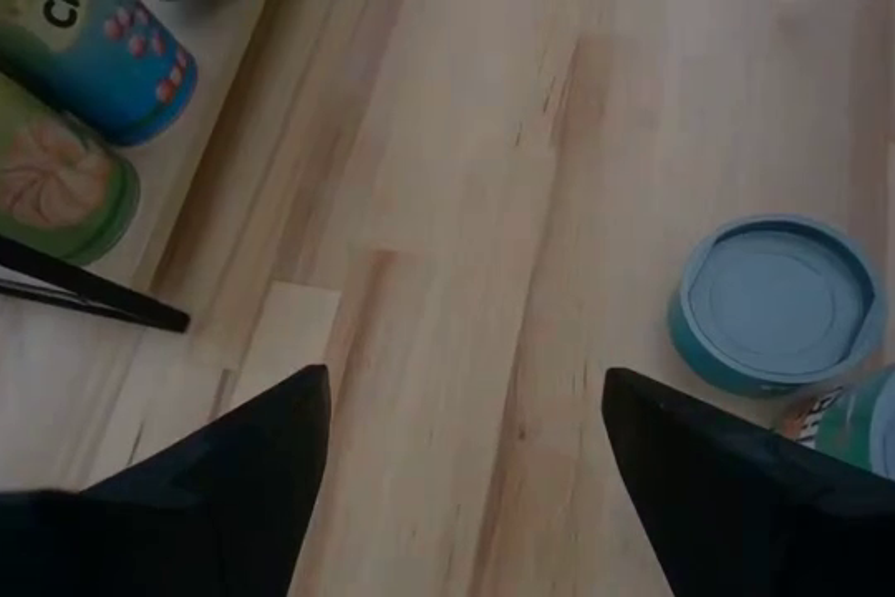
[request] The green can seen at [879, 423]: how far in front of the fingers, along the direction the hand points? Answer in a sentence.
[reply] Only counting the approach direction, the green can seen at [879, 423] is forward of the fingertip plane by 0.7 in.
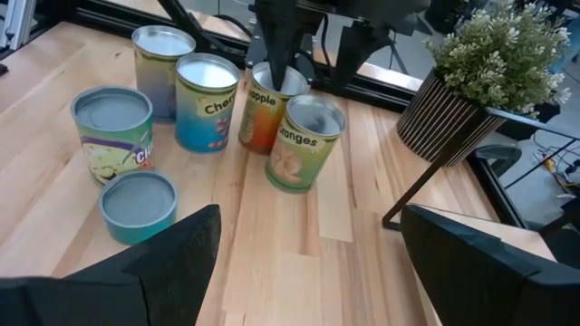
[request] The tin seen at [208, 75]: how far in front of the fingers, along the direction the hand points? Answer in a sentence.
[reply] Only counting the approach direction, the tin seen at [208, 75] is forward of the fingertip plane by 9.2 in.
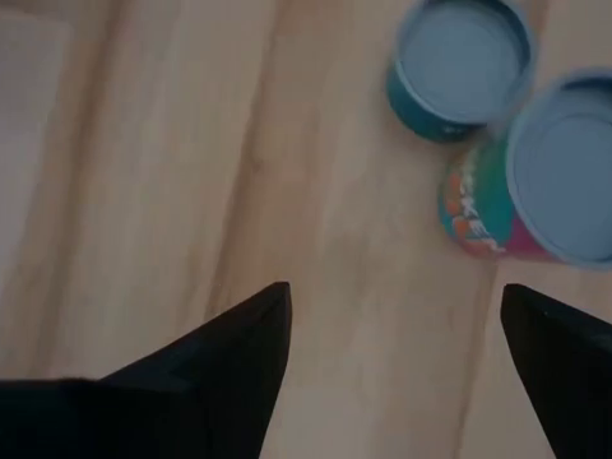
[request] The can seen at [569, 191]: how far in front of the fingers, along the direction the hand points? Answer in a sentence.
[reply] Only counting the approach direction, the can seen at [569, 191] is forward of the fingertip plane by 1.6 in.
